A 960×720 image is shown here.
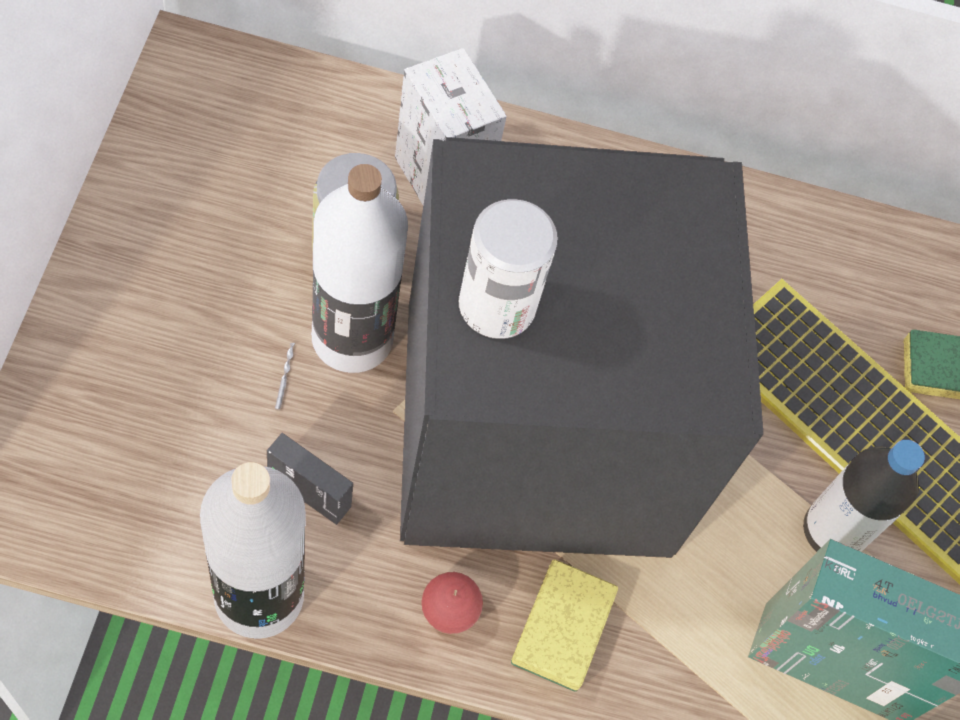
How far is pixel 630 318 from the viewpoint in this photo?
49.61 inches

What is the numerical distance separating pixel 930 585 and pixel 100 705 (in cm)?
138.1

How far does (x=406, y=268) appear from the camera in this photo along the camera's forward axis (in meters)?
1.624

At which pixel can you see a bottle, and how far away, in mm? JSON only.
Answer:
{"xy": [865, 496], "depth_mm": 1396}

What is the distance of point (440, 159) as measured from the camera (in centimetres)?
130.9

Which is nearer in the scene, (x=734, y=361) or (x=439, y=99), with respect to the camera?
(x=734, y=361)

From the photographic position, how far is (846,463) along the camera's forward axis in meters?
1.564

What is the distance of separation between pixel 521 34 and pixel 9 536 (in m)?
0.794

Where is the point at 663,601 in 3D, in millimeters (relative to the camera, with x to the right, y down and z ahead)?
(186, 245, 1485)

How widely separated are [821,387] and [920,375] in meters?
0.113

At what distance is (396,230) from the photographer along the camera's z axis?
1.356 m

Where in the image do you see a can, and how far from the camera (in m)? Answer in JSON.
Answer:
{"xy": [507, 268], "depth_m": 1.130}

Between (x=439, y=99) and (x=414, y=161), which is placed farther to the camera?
(x=414, y=161)

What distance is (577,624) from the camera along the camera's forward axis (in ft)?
4.711

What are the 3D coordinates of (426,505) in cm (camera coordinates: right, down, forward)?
(-5.0, 13.7, 137.8)

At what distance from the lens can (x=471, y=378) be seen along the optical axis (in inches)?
47.95

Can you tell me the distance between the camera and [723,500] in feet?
5.058

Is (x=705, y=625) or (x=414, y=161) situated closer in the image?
(x=705, y=625)

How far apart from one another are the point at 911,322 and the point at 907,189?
20.0 centimetres
